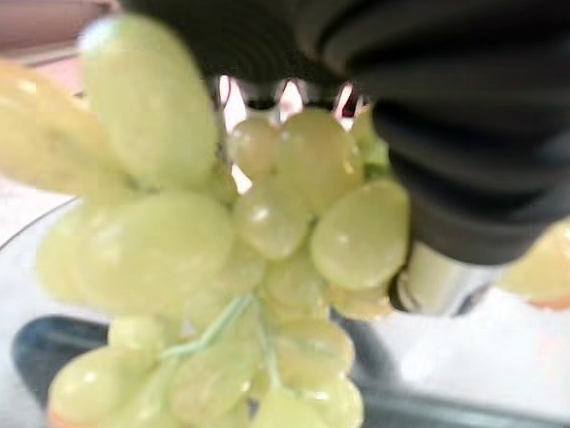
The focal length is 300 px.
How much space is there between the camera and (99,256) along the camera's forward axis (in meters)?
0.062

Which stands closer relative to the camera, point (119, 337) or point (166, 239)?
point (166, 239)

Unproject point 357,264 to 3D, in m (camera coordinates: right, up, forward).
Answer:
(0.018, -0.012, 0.072)

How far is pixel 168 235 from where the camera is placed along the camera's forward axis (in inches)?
2.64

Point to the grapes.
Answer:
(226, 279)

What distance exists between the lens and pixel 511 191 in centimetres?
4.9

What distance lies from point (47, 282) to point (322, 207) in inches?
2.81

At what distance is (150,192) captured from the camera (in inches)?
2.72

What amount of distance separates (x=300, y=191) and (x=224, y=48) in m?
0.038

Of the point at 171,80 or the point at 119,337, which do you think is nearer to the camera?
the point at 171,80

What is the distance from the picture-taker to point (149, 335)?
0.105 meters

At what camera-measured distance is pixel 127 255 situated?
2.47 inches

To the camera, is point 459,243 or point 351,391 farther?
point 351,391

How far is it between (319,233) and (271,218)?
0.042 ft

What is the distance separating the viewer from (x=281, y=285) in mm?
94

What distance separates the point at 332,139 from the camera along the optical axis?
0.089m

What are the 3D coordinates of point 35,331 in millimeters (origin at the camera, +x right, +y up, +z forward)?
(-242, -114, 291)

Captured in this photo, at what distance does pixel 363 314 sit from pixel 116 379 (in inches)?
3.20
